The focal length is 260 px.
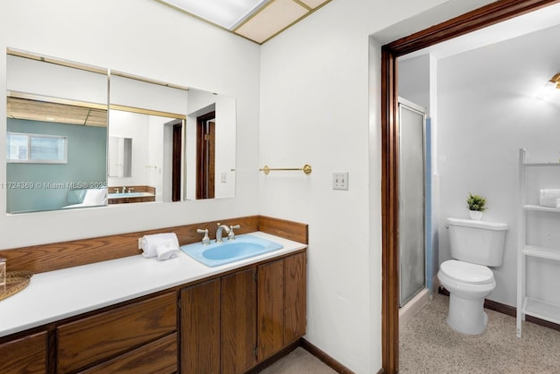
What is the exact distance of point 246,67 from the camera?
7.08 feet

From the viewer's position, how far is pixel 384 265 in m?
1.61

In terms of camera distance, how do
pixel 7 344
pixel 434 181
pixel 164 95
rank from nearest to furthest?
pixel 7 344
pixel 164 95
pixel 434 181

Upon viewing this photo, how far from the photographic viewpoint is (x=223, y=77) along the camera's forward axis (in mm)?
2016

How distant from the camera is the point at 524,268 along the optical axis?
2202mm

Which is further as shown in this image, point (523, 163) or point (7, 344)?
point (523, 163)

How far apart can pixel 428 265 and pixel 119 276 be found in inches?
107

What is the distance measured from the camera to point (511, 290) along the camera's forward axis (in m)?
2.34

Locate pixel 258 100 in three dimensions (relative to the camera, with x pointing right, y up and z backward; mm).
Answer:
(-189, 754, -2246)

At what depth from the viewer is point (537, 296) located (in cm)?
218

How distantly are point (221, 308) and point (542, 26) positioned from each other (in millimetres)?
3195

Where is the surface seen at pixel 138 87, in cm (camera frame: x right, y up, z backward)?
(-90, 64, -163)

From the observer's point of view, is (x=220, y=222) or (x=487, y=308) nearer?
(x=220, y=222)

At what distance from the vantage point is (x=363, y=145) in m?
1.54

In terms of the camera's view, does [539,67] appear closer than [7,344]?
No

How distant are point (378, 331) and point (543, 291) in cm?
168

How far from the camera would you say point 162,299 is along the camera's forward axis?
1.16 metres

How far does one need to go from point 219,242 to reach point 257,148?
87cm

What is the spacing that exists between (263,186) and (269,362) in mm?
1289

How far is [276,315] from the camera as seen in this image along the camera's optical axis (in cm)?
165

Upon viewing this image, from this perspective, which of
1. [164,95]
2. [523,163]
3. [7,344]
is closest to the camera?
[7,344]

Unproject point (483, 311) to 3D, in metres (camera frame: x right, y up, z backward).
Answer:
(1.75, -1.07, -2.24)

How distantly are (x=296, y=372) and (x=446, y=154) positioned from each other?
8.07 ft
